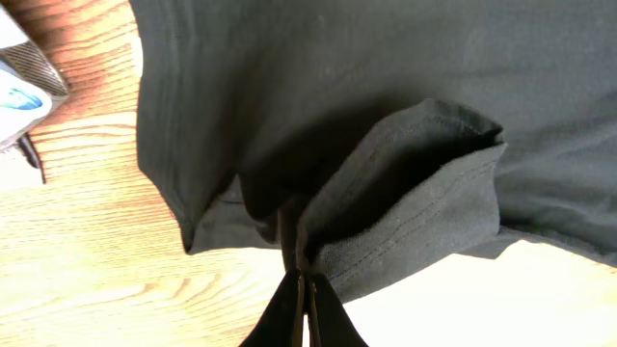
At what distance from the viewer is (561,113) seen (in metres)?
0.241

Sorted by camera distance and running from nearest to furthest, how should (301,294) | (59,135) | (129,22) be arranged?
(301,294) → (129,22) → (59,135)

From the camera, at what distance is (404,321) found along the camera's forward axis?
33.2 cm

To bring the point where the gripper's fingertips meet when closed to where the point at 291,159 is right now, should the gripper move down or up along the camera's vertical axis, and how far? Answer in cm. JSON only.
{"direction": "up", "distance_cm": 4.6}

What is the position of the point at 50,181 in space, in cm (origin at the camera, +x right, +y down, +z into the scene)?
(-21.3, 0.6, 25.4)

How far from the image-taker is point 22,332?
32.0cm

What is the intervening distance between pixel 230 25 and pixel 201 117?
69mm

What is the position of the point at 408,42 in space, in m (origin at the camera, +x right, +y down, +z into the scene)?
(0.069, -0.093, 0.220)

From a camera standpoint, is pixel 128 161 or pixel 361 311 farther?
pixel 361 311

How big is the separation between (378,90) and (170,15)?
0.500 ft

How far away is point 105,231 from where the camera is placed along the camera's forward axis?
275 mm

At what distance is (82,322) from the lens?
0.318 meters

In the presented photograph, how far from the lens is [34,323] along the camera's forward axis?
31.6cm

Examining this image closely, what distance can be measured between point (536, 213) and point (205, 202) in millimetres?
286

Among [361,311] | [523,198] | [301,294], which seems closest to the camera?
[301,294]

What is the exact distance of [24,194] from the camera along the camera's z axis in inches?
10.13

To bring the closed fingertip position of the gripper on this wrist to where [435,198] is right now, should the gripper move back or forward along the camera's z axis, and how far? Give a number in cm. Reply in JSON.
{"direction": "forward", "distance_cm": 6.4}

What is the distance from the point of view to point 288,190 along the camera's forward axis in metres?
0.259

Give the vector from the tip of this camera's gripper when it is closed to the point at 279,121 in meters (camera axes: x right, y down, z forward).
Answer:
(-0.023, -0.074, 0.144)

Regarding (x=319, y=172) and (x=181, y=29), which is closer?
(x=181, y=29)

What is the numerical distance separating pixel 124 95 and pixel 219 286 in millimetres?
190

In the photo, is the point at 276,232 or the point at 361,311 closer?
the point at 276,232

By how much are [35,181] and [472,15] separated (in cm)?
35.3

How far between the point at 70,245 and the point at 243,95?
0.695 ft

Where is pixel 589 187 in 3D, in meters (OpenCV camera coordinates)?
(0.239, 0.011, 0.265)

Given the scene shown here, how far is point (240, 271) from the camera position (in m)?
0.298

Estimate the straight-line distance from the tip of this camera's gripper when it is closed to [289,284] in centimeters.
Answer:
1.5
